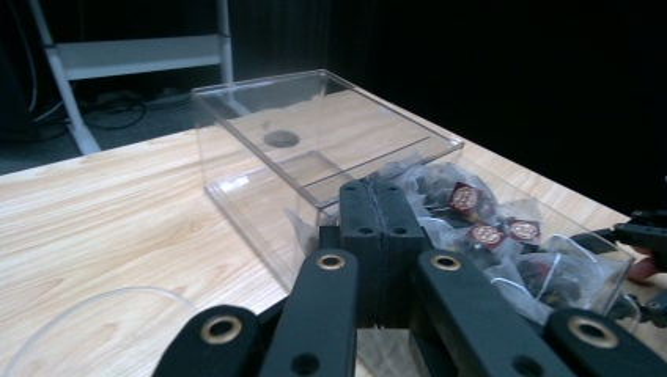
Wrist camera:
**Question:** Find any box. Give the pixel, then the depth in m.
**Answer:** 331,132, 0.42 metres

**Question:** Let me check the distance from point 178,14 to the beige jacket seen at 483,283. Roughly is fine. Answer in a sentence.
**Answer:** I can't tell, because I don't see any beige jacket.

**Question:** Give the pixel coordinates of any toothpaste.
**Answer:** I don't see the toothpaste anywhere in the frame.

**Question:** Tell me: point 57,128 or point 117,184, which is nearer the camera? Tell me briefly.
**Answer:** point 117,184

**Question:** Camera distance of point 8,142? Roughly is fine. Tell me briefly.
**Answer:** Approximately 1.42 metres.

